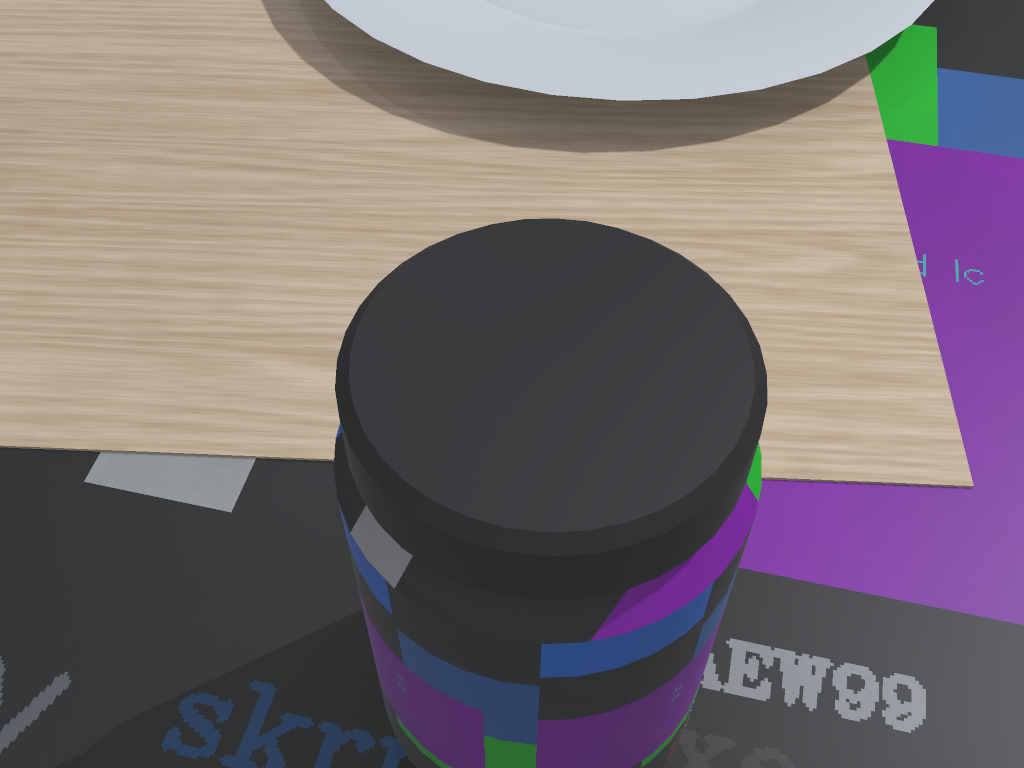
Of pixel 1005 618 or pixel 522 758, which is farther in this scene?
pixel 1005 618

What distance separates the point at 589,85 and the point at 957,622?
0.581ft

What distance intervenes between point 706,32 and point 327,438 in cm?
18.5

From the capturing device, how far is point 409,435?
13.5 cm

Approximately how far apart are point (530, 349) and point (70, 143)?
23.3 cm

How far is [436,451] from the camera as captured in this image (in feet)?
0.44

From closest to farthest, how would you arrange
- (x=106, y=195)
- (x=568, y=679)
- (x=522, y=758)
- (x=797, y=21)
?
(x=568, y=679)
(x=522, y=758)
(x=106, y=195)
(x=797, y=21)

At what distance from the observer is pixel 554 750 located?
16.9 cm

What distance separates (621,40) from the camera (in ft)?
1.13

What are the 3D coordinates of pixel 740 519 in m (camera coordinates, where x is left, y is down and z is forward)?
(-0.031, 0.018, 0.149)

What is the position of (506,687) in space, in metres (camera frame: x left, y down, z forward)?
(0.001, 0.042, 0.151)

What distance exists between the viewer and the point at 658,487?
13.0 centimetres

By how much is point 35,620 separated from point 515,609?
136 mm

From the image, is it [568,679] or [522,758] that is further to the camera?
[522,758]

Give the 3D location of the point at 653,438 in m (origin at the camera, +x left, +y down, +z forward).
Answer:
(-0.017, 0.007, 0.134)

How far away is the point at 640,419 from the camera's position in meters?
0.14

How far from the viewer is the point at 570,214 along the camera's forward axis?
0.30m

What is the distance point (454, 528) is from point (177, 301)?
0.18m

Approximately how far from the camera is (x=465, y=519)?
0.419 feet

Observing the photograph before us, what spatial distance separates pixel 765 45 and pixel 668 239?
0.08 metres

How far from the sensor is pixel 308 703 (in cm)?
21.8

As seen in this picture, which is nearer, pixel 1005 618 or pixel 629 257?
pixel 629 257

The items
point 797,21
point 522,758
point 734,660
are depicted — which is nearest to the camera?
point 522,758
